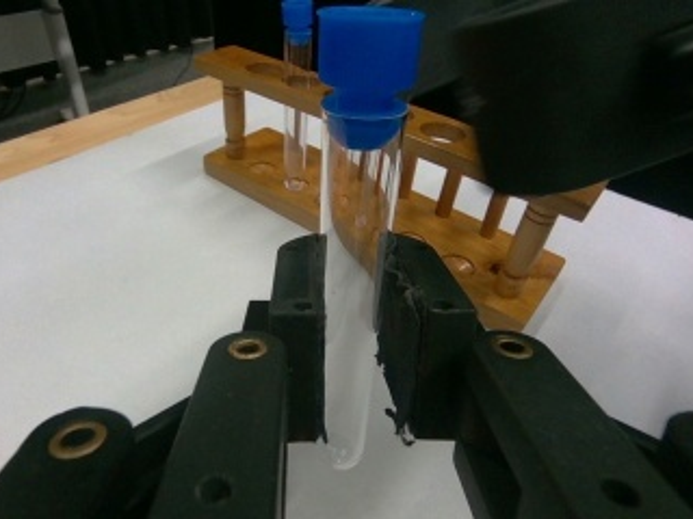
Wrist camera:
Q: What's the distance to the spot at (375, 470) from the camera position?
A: 8 in
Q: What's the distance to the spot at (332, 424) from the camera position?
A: 4 in
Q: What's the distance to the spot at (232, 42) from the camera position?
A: 52 in
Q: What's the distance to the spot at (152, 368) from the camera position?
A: 8 in
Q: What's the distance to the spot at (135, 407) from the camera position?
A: 8 in
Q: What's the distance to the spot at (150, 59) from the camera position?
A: 85 in
